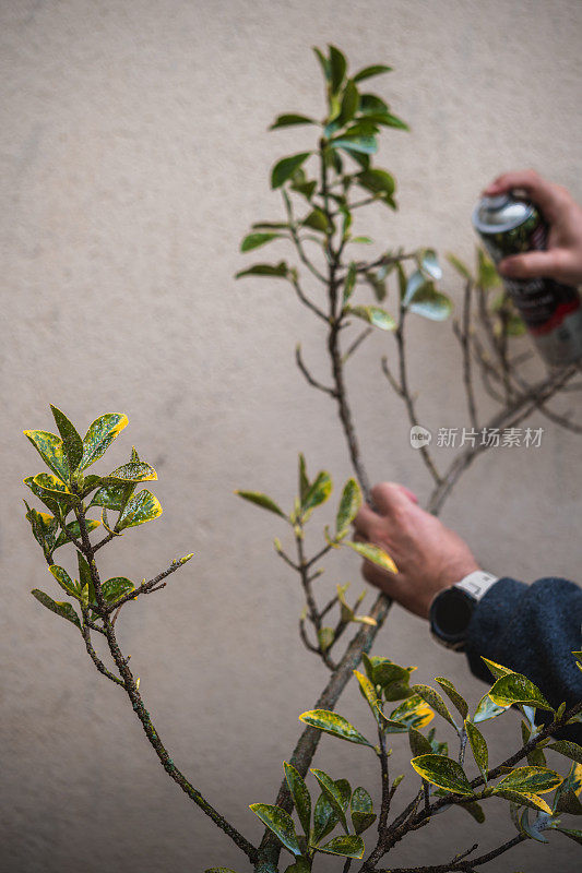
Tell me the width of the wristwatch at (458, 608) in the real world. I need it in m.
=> 0.035 meters
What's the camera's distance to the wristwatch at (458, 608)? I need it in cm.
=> 69.3 centimeters
